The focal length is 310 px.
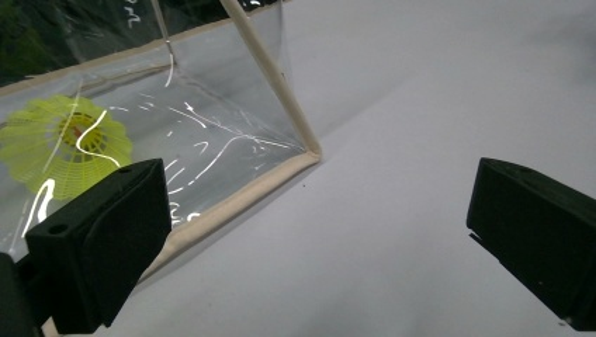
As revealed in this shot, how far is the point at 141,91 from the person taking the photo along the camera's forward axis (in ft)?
0.996

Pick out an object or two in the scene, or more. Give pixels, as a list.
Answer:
- shuttlecock (66, 145)

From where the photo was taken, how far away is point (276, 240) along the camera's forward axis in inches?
6.36

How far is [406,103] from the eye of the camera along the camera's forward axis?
0.258m

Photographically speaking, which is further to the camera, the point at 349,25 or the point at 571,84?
the point at 349,25

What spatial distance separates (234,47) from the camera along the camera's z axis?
0.382 metres

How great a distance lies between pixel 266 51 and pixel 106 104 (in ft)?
0.635

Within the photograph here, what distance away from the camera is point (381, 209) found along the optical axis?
173 mm

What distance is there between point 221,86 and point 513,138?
0.252 meters

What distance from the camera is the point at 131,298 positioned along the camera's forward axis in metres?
0.142

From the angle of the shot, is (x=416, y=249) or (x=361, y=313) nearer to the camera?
(x=361, y=313)

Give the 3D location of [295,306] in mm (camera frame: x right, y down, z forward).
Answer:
(-1, 61, 135)

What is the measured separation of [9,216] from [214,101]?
16.4 centimetres

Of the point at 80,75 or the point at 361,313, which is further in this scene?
the point at 80,75

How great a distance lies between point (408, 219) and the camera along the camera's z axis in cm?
16.7

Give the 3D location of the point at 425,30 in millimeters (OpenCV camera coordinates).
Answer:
(163, -178, 388)

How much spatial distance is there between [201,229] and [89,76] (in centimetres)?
29.4

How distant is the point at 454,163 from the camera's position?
198 mm
